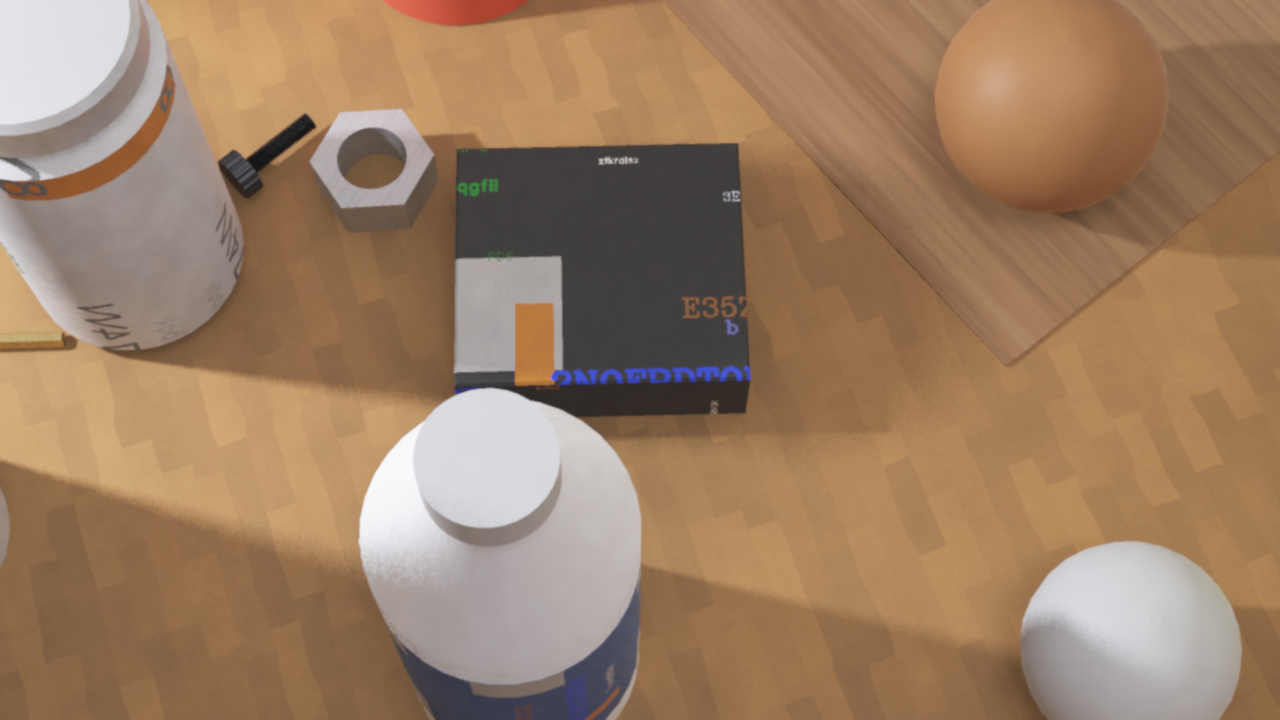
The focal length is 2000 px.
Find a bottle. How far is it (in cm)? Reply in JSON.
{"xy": [507, 562], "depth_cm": 42.0}
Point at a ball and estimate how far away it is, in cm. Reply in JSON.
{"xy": [1051, 101], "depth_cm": 55.0}
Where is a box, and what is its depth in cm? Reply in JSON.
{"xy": [603, 278], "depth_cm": 56.7}
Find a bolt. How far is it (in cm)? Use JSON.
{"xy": [262, 156], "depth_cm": 60.2}
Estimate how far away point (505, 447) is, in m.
0.406
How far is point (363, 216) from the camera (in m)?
0.593
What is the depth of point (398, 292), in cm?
59.6
